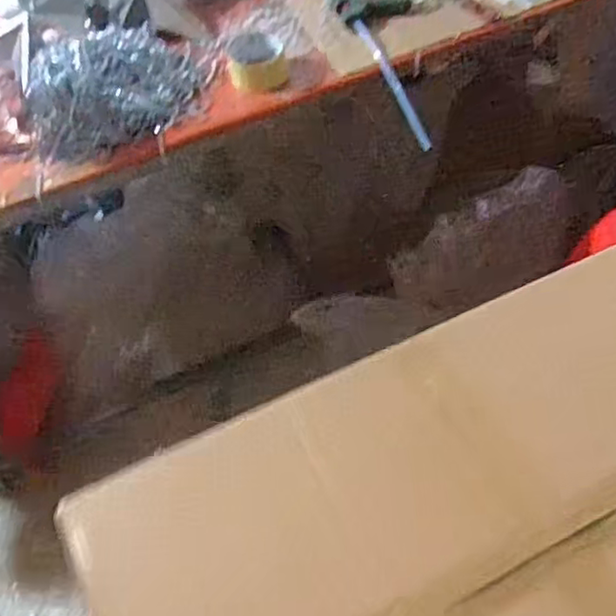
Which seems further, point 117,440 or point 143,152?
point 117,440

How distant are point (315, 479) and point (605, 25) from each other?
1.193m

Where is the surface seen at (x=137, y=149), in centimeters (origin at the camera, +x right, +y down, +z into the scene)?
(-24.4, -22.8, 91.1)

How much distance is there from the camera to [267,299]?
1580 millimetres

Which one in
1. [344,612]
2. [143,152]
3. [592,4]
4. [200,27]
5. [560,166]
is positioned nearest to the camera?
[344,612]

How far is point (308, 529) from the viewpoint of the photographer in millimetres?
640

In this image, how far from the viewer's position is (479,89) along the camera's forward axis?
4.751ft

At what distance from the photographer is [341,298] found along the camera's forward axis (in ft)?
5.057

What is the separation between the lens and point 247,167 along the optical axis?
5.030 feet

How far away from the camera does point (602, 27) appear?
133.9 centimetres

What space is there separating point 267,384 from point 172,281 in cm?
34.5

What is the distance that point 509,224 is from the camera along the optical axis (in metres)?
1.515

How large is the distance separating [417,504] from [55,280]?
1259 mm

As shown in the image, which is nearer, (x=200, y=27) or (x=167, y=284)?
(x=200, y=27)

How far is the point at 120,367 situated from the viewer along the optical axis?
151.0cm

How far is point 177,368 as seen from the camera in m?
1.543

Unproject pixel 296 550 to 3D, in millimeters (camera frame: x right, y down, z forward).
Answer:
(-12, 241, 630)

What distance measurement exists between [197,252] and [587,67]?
3.226 ft

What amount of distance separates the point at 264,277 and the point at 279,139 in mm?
338

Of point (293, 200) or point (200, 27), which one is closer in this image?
point (200, 27)

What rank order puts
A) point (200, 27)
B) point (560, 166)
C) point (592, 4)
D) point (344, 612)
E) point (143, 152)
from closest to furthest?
point (344, 612) → point (143, 152) → point (200, 27) → point (592, 4) → point (560, 166)

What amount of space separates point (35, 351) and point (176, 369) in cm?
32.2

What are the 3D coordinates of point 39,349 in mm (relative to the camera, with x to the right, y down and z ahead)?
(-623, 96, 1472)
